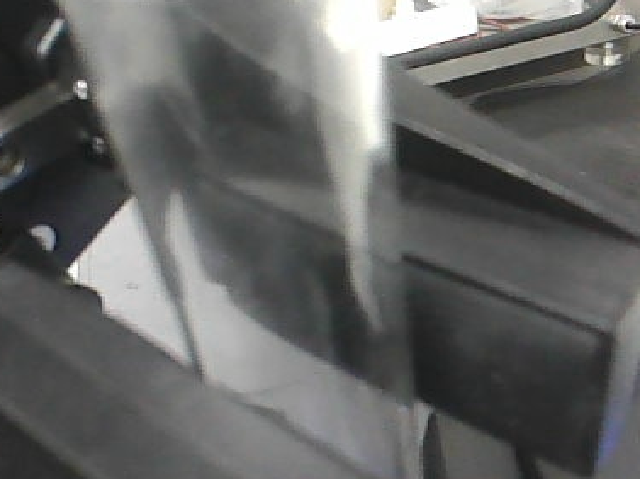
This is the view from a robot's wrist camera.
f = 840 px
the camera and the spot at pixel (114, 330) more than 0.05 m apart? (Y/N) Y
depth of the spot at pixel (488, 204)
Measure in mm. 92 mm
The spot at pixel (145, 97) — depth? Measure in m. 0.079 m
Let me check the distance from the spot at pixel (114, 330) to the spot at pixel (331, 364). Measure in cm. 2.4 cm
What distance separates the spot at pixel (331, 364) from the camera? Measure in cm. 9.0 cm
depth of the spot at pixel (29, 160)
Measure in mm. 127 mm
